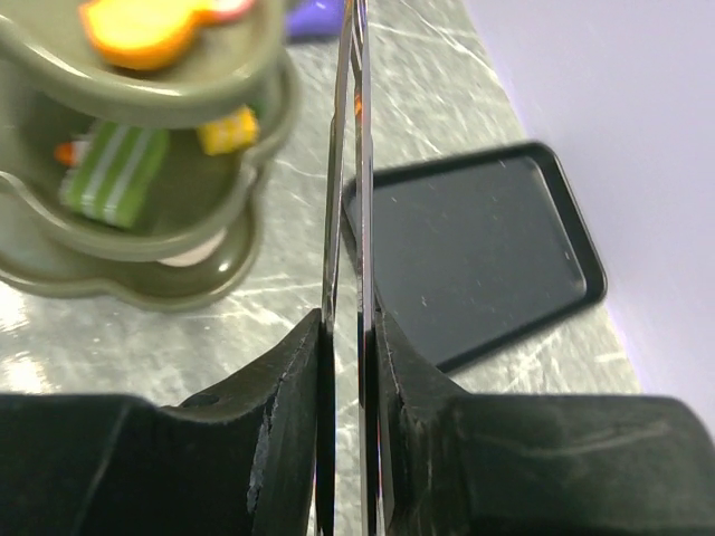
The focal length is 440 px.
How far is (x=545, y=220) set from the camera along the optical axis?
612 mm

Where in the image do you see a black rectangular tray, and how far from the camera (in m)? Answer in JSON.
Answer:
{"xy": [480, 257], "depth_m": 0.553}

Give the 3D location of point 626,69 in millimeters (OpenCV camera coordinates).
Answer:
(306, -231, 512)

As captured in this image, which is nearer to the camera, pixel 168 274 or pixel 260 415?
pixel 260 415

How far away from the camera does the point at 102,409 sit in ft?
0.114

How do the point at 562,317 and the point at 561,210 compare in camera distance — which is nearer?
the point at 562,317

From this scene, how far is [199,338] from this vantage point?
15.92 inches

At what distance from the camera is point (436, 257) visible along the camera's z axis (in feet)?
1.727

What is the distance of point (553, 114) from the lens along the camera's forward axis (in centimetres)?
60.2

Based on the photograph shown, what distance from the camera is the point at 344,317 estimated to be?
1.522 feet

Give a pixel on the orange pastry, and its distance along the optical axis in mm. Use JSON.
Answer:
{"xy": [145, 22], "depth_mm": 168}

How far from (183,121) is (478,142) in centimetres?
48.9

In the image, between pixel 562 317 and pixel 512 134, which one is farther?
pixel 512 134

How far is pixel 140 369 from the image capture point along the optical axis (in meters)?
0.380

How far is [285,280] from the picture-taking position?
449 mm

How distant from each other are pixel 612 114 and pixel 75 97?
574 mm

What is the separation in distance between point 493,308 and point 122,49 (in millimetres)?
471

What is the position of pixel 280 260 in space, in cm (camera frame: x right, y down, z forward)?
(-8.8, -0.5, 45.2)

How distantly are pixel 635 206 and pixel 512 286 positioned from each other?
0.606 ft
